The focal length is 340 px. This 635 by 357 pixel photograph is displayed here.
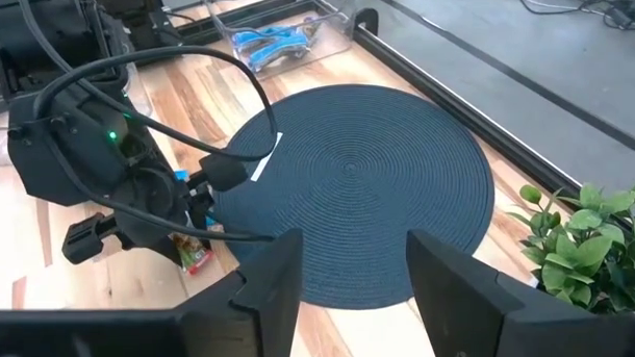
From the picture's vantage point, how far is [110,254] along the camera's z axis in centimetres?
41.6

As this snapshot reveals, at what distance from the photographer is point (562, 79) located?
191.4cm

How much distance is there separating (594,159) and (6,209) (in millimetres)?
2021

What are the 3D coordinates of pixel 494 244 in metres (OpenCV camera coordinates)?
(0.210, 0.078, 0.394)

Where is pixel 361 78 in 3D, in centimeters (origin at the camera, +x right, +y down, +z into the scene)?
(8.0, -17.9, 61.0)

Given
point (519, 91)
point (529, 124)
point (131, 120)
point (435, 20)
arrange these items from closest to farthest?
point (131, 120) < point (529, 124) < point (519, 91) < point (435, 20)

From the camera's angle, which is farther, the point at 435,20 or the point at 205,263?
the point at 435,20

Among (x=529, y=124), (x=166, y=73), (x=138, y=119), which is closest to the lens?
(x=138, y=119)

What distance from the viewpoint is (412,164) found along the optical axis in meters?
0.47

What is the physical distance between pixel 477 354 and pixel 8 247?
56.6 cm

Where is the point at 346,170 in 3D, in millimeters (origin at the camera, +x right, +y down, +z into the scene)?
(41, -11, 477)

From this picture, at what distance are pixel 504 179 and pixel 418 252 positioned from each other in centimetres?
42.3

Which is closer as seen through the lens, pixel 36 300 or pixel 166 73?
pixel 36 300

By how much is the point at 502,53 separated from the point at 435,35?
44.6 centimetres

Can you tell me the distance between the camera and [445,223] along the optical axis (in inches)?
16.31

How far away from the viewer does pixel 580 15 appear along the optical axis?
2.34 metres

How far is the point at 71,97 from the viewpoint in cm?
23.9

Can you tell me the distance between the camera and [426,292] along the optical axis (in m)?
0.09

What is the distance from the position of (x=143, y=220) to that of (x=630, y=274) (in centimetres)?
38.1

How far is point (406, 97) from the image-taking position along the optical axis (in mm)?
565

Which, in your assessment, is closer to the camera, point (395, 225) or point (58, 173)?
point (58, 173)

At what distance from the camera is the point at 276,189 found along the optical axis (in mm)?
463

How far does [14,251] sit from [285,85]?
454mm
